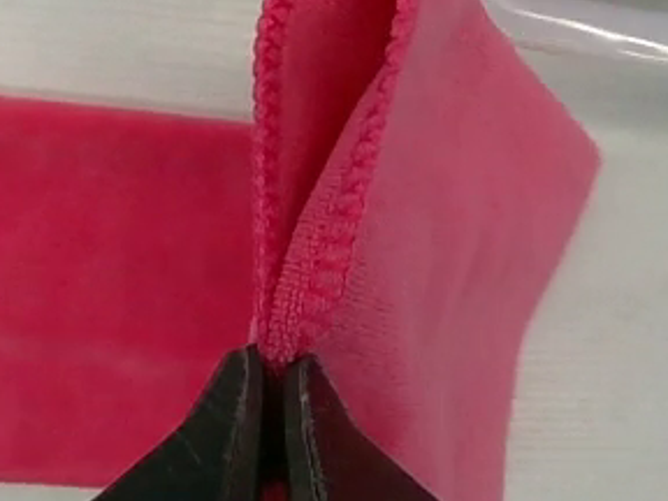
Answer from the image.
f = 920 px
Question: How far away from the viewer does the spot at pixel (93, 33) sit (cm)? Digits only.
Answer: 31.2

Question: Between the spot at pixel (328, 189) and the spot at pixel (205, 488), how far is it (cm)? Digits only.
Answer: 6.0

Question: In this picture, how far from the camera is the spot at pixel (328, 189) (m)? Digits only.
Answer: 0.138

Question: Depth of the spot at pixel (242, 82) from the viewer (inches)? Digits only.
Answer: 12.6

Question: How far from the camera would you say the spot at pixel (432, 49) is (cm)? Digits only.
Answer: 15.0

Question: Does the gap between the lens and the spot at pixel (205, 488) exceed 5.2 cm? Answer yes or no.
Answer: yes

